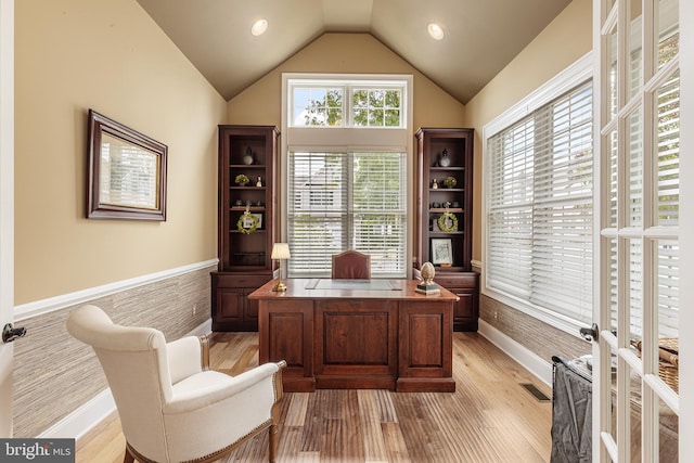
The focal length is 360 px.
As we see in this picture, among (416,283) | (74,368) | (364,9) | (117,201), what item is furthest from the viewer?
(364,9)

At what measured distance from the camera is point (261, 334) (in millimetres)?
2857

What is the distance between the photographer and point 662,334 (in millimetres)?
850

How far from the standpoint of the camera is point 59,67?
2.02m

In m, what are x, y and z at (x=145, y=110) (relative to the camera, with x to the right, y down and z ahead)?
(-1.64, -0.99, 2.96)

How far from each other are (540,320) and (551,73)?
2.07m

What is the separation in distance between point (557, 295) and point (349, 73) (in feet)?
12.3

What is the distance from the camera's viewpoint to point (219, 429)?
1604 millimetres

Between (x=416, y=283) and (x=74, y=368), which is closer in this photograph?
(x=74, y=368)

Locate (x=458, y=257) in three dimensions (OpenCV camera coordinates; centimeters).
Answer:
(151, 35, 494)

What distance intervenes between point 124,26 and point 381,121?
3.22m

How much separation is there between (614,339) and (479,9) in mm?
3248

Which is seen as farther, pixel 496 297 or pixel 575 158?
pixel 496 297

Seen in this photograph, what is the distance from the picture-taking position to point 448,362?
113 inches

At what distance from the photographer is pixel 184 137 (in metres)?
3.72

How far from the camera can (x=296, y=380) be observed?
2836 mm

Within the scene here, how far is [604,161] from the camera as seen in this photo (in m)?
1.21

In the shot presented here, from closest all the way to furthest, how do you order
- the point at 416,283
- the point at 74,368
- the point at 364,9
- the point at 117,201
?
1. the point at 74,368
2. the point at 117,201
3. the point at 416,283
4. the point at 364,9

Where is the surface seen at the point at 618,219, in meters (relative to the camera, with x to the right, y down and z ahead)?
(0.80, -0.04, 1.07)

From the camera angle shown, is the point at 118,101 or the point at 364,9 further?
the point at 364,9

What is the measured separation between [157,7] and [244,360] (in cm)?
316

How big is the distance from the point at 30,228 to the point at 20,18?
3.36 feet

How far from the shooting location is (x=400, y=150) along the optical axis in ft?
16.4
